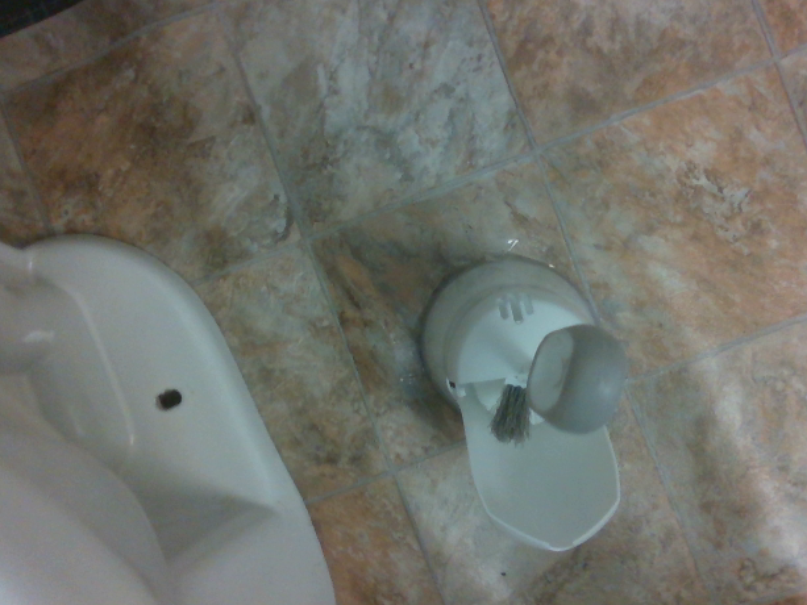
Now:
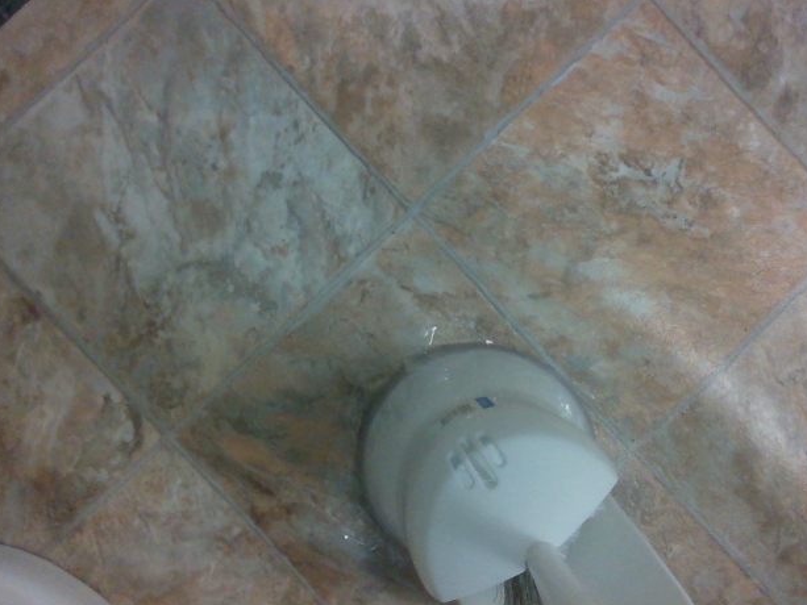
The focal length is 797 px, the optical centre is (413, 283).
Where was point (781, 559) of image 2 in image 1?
[702, 507]
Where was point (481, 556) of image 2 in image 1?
[495, 358]
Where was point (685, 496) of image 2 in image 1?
[647, 432]
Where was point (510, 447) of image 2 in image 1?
[539, 306]
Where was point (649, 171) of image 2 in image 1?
[722, 189]
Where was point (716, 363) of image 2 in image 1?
[711, 346]
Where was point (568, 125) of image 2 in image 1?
[675, 132]
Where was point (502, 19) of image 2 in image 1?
[659, 37]
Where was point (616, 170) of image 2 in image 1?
[697, 179]
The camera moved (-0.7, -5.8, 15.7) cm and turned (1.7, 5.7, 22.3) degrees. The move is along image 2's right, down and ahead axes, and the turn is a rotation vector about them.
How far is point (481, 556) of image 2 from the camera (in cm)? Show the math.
In image 1: (495, 358)
Lens distortion: small
Corrected for the turn = (495, 358) rotated by (-1.7, -5.7, -22.3) degrees = (444, 359)
Disparity in y = 359 - 556 = -197 px
Pixels from centre = 359 - 283 = 76 px
Depth = (focal length * move down - pixels from centre * move ahead) / disparity = (797 * (-5.8) - 76 * 15.7) / (-197) = (-4622.6 - 1193.2) / (-197) = -5815.8 / (-197) = 29.5 cm
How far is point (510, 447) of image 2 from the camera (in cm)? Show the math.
In image 1: (539, 306)
Lens distortion: small
Corrected for the turn = (539, 306) rotated by (-1.7, -5.7, -22.3) degrees = (465, 295)
Disparity in y = 295 - 447 = -152 px
Pixels from centre = 295 - 283 = 12 px
Depth = (focal length * move down - pixels from centre * move ahead) / disparity = (797 * (-5.8) - 12 * 15.7) / (-152) = (-4622.6 - 188.4) / (-152) = -4811 / (-152) = 31.7 cm
